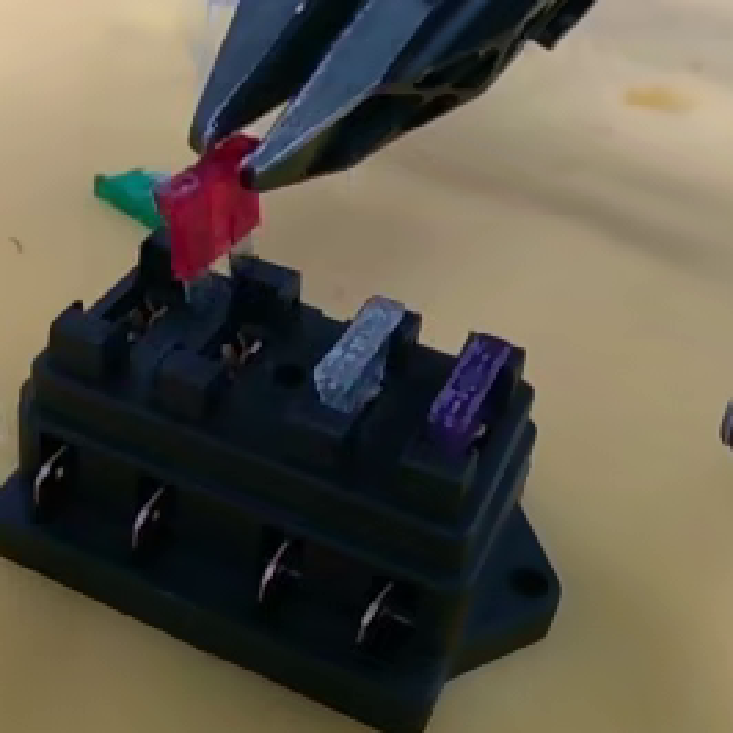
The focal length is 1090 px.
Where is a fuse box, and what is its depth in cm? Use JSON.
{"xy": [279, 500], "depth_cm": 13.7}
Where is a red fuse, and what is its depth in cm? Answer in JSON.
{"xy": [202, 205], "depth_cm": 14.2}
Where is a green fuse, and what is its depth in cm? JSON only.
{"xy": [128, 194], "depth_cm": 22.5}
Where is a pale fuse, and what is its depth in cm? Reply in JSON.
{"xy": [362, 354], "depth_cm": 13.7}
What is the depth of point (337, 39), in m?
0.15
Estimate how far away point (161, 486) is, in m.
0.14
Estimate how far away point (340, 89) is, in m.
0.14
